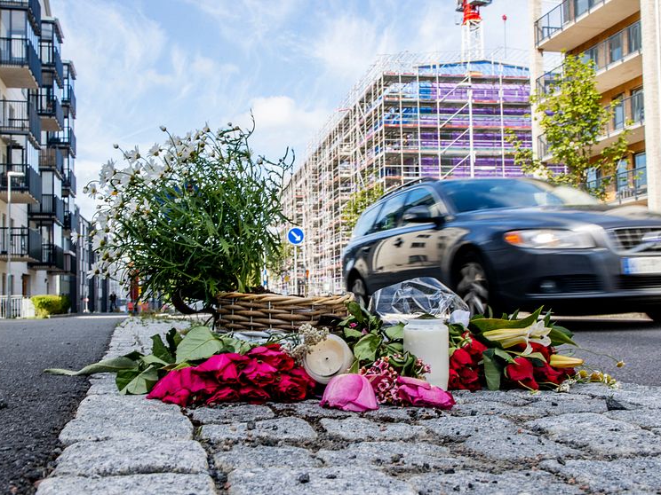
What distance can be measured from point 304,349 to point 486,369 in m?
0.80

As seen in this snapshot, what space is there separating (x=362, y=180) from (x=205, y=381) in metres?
49.1

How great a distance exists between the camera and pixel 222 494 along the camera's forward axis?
1494 millimetres

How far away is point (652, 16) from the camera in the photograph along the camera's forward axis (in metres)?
24.0

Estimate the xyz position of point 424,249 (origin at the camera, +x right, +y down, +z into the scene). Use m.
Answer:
(0.91, 0.02, 6.96)

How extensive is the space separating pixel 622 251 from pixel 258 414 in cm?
452

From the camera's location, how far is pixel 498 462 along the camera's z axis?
1806 millimetres

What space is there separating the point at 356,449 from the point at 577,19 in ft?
92.1

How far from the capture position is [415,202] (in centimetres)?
757

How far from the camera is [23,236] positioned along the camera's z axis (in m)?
29.2

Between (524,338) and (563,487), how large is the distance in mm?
1489

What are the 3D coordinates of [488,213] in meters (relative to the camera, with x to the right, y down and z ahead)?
(1.43, -0.31, 6.52)

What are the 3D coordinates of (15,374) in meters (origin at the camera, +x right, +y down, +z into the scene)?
(-1.55, 0.63, 3.48)

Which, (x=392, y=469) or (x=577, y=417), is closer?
(x=392, y=469)

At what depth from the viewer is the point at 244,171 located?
12.1 ft

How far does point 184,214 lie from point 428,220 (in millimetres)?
3782

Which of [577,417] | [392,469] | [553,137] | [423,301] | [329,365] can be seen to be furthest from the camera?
[553,137]

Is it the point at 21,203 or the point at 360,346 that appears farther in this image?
the point at 21,203

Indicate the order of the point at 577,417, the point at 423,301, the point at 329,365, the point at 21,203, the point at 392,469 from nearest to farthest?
the point at 392,469, the point at 577,417, the point at 329,365, the point at 423,301, the point at 21,203

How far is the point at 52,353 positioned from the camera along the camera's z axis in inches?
189

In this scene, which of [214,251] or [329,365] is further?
[214,251]

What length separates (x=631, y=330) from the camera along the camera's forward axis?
6.85m

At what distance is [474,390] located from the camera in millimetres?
3018
